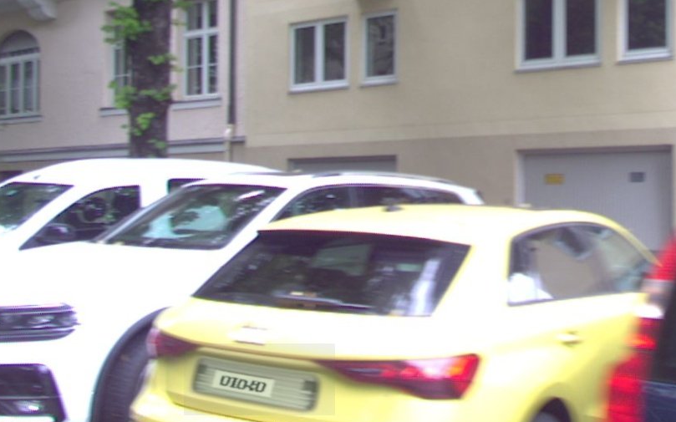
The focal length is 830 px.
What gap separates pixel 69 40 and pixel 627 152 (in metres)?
15.7

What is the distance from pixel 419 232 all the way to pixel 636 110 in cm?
1065

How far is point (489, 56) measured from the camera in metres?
14.7

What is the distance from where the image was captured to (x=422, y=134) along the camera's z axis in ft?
51.5

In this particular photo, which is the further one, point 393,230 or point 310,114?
point 310,114

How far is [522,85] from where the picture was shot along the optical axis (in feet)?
46.9

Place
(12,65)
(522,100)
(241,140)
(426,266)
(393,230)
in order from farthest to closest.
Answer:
(12,65), (241,140), (522,100), (393,230), (426,266)

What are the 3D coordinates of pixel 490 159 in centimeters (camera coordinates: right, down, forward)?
(273, -89, 1475)

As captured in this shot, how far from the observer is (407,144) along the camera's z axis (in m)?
15.9

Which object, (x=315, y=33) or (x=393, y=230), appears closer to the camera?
(x=393, y=230)

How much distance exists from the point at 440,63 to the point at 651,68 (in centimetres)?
411

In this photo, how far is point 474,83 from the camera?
49.1 ft

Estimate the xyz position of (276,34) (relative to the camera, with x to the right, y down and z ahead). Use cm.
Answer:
(-127, -365, 1820)

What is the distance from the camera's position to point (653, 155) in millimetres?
12914

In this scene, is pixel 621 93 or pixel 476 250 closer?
pixel 476 250

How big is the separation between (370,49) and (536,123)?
429 cm

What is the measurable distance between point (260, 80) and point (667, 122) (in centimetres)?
917

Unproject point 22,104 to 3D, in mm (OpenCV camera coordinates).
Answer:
(-8575, -2908, 25031)

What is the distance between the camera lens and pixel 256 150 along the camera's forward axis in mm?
18567

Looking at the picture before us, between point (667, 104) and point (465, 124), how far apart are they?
383 centimetres

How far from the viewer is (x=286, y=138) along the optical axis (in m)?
18.0

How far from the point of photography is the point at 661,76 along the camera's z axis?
12626 mm

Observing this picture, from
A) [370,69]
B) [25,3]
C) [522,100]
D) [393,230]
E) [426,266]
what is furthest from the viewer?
[25,3]
